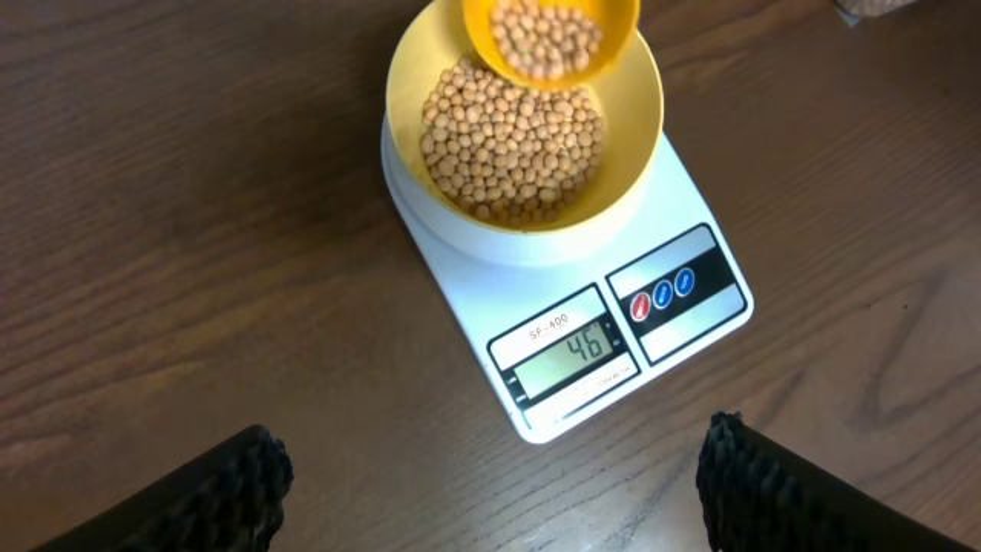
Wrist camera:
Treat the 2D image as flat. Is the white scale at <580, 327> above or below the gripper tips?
The white scale at <580, 327> appears above the gripper tips in the 2D image.
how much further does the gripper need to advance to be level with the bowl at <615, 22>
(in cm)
That'd be 17.5cm.
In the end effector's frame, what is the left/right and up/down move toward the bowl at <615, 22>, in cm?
To center the bowl at <615, 22> on the tool axis, the gripper moves 5.3cm to the right and 7.7cm up.
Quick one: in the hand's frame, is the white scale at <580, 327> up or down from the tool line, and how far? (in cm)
In the end effector's frame, the vertical correction needed to align with the white scale at <580, 327> is 6.7cm down.
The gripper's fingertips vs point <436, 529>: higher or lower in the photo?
In the photo, the gripper's fingertips appear higher than point <436, 529>.
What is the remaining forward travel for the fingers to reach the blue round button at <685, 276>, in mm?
Roughly 174mm ahead of the tips.
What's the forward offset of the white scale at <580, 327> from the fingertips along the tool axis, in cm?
Around 15.4cm to go.
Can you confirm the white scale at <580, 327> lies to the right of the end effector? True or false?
True
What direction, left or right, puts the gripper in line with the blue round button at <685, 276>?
Hmm, right.
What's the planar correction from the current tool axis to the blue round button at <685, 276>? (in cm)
The gripper should go 10.5cm to the right and 4.7cm down.
